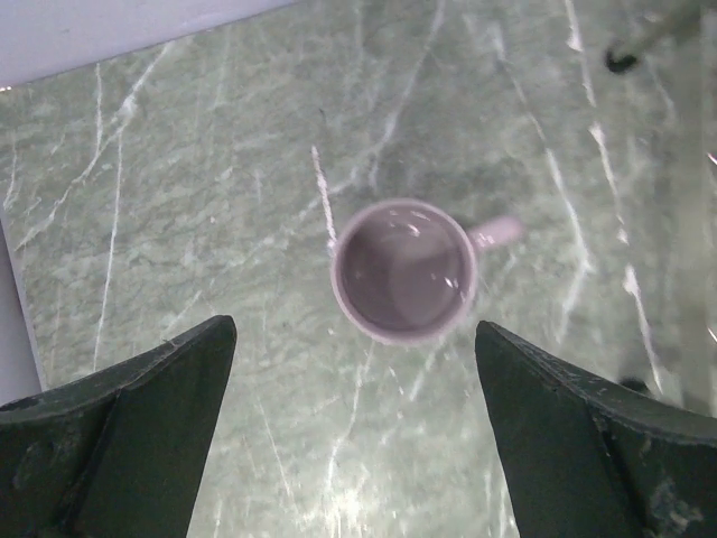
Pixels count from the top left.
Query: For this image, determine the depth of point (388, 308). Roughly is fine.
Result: Approx. 14in.
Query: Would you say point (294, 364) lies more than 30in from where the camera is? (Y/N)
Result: N.
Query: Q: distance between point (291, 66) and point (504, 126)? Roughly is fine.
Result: Approx. 7in.
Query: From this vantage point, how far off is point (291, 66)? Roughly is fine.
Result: Approx. 14in.
